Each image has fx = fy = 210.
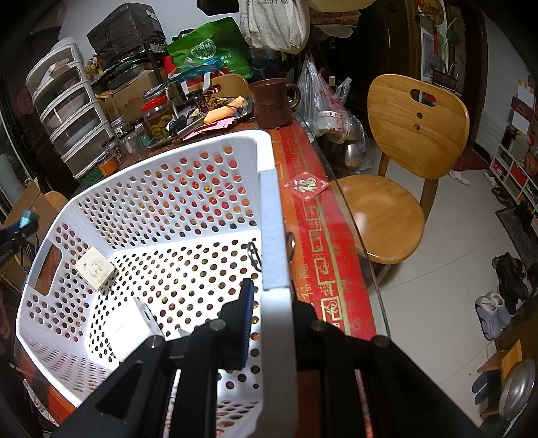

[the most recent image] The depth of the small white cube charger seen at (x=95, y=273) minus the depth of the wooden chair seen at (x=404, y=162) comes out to -0.421 m.
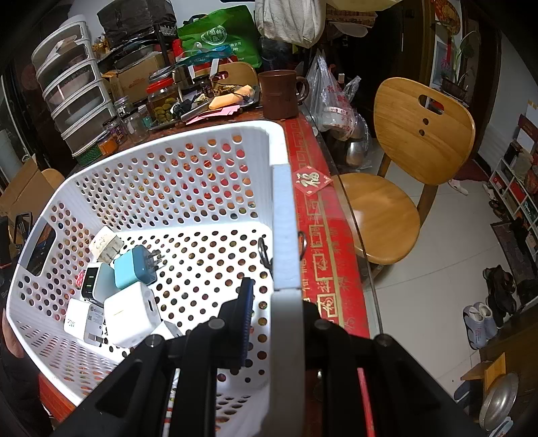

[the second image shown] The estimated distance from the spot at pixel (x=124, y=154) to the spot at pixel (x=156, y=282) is 0.145 m.
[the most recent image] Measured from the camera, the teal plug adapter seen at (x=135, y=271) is 0.184 m away.
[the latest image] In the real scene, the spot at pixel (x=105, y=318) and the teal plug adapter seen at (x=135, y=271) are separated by 0.064 m, point to point.
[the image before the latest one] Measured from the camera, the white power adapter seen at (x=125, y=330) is 0.153 m away.
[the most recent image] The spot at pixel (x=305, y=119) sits 0.423 m from the camera.
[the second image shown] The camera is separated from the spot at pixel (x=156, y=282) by 0.203 m.
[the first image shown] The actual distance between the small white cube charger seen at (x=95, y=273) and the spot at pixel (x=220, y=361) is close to 0.262 m.
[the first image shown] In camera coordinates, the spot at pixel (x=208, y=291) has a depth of 0.204 m.
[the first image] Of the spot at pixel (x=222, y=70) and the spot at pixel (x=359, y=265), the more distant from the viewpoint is the spot at pixel (x=222, y=70).
